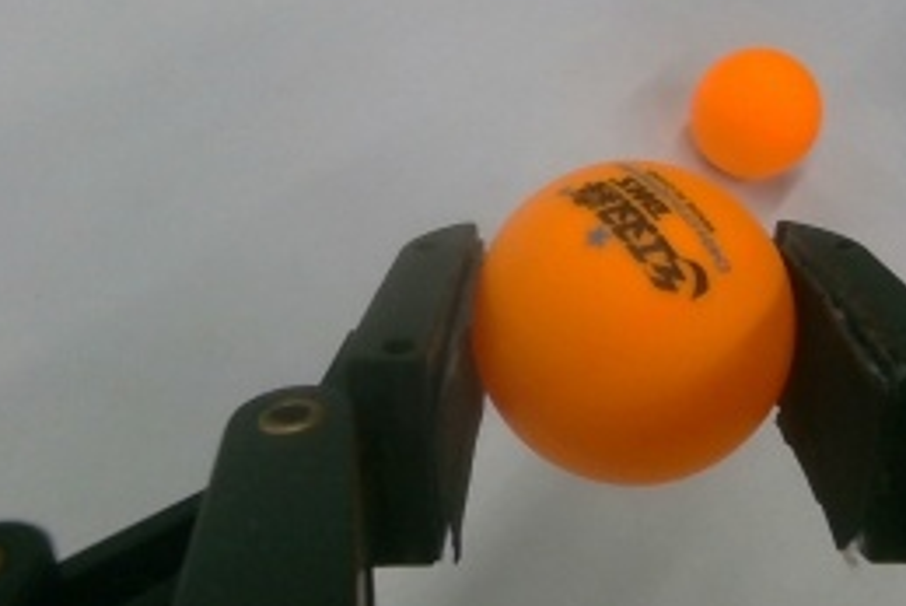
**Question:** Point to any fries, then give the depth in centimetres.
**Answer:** can't see any fries

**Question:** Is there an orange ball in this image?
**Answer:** yep

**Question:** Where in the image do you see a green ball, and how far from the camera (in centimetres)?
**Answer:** not in frame

